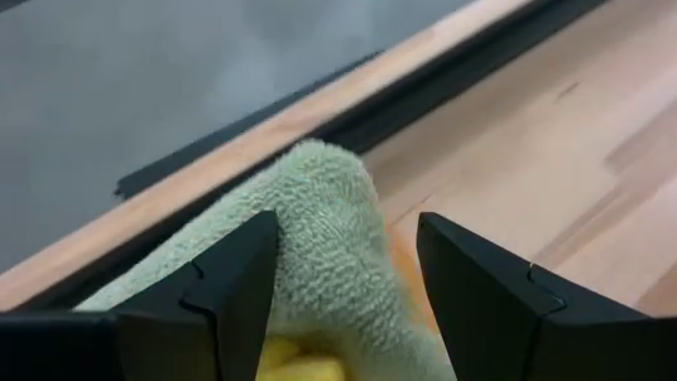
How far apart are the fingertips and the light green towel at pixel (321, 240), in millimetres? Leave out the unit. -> 13
